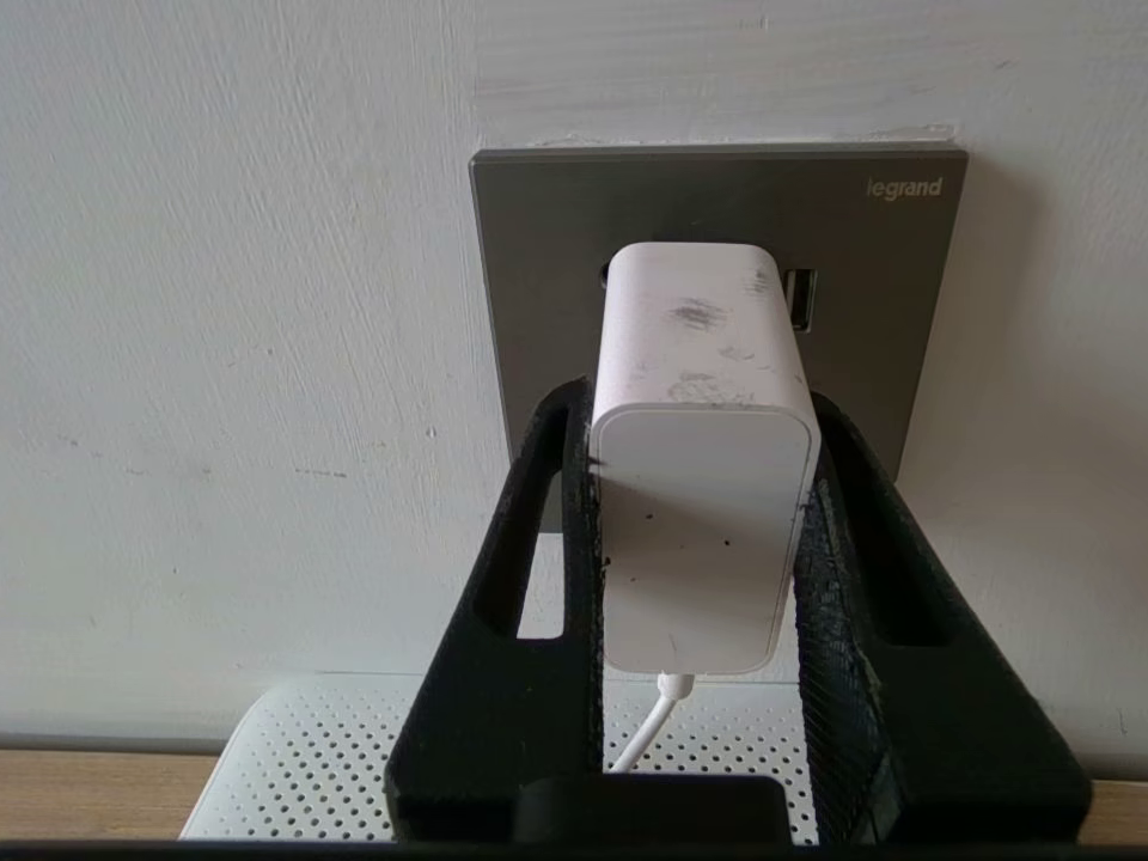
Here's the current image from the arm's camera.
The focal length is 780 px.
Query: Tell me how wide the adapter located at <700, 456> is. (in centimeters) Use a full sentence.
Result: The width across the adapter located at <700, 456> works out to 3.0 cm.
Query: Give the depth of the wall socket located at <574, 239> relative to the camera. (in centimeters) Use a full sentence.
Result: The estimated depth of the wall socket located at <574, 239> from the camera is 13.5 cm.
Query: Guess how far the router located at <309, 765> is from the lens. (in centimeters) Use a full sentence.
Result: The estimated depth of the router located at <309, 765> from the camera is 20.4 cm.
